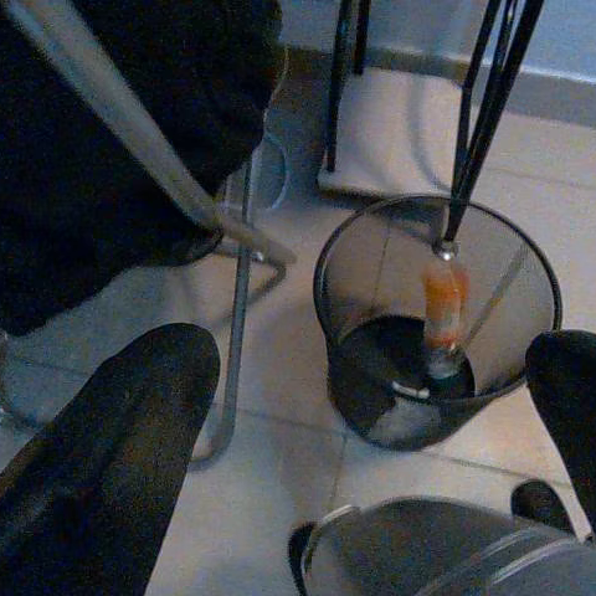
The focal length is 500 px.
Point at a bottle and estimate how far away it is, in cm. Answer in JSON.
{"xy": [446, 279], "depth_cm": 64.6}
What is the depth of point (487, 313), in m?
0.638
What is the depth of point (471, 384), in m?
0.692
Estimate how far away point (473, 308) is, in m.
0.658
